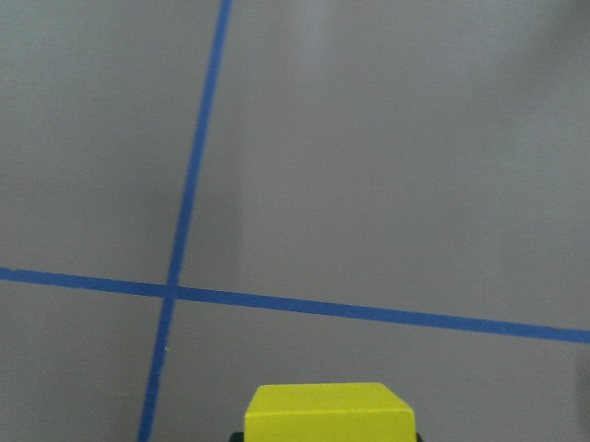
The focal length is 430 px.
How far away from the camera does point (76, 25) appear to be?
390mm

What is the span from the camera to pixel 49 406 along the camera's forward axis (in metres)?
0.33

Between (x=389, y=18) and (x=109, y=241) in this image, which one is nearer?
(x=109, y=241)

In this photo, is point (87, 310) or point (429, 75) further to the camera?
point (429, 75)

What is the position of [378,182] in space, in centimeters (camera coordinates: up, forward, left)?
(3.3, 35.6, -6.9)

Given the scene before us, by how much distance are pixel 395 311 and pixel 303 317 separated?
2.84 inches

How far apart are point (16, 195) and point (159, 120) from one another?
0.453 ft

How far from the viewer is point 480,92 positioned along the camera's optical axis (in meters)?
0.37

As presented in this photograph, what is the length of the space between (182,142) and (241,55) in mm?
94

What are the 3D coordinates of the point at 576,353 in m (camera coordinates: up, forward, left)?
(-0.101, 0.329, -0.217)

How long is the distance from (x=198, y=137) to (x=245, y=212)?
7.8cm

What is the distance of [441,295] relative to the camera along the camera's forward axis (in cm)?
33.9

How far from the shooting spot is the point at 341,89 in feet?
1.22

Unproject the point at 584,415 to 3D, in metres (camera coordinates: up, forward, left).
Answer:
(-0.146, 0.321, -0.219)

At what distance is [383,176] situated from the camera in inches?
14.03

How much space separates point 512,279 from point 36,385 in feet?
1.26

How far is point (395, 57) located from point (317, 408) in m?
0.32

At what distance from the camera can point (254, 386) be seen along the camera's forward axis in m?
0.33

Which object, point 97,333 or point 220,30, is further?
point 220,30

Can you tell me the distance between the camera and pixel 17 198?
0.36 meters

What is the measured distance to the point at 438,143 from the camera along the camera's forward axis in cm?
36.0
